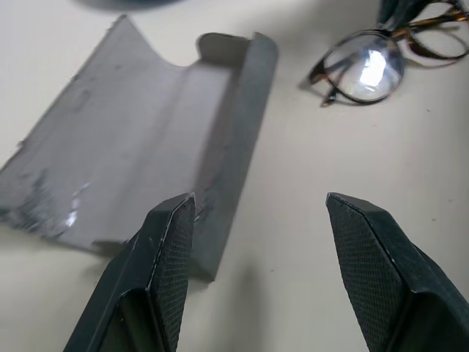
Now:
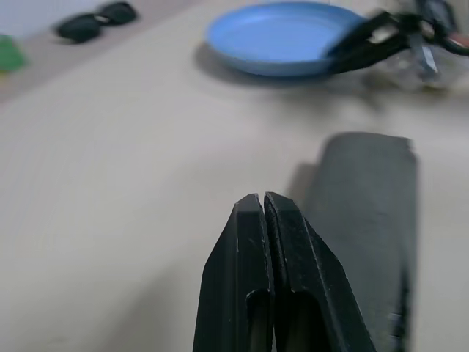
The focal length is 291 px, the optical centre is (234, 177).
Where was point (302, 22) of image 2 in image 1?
out of view
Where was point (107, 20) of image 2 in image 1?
out of view
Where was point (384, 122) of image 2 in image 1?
[275, 16]
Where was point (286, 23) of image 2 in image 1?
out of view
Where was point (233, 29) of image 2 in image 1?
out of view
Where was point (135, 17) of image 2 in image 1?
out of view
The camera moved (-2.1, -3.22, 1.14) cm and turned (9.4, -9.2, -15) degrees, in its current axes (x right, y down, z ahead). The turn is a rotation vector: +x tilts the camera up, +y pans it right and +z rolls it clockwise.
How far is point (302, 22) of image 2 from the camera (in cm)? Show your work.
Same point in image 1: out of view, so can't triangulate
Depth ~ 38.7 cm
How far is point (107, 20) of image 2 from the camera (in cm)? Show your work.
Same point in image 1: out of view, so can't triangulate
Depth ~ 48.1 cm
